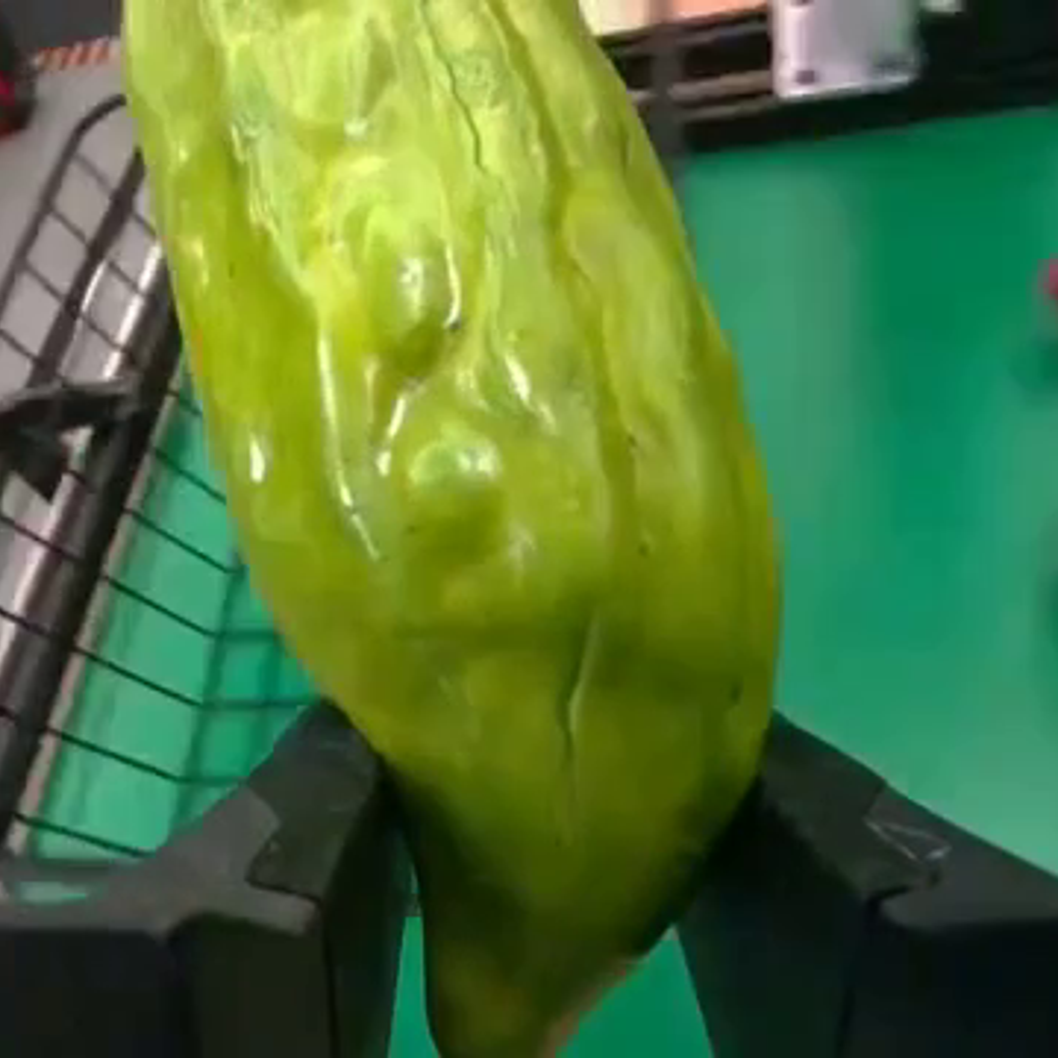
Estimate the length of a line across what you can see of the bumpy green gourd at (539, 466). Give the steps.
Actual size: about 4.1 cm
Edges: (249, 551), (743, 408)
Size in the image = sqrt((743 - 249)^2 + (551 - 408)^2) = 514 px
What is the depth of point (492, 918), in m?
0.079
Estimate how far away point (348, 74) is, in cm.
7.3
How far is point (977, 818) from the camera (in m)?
0.260
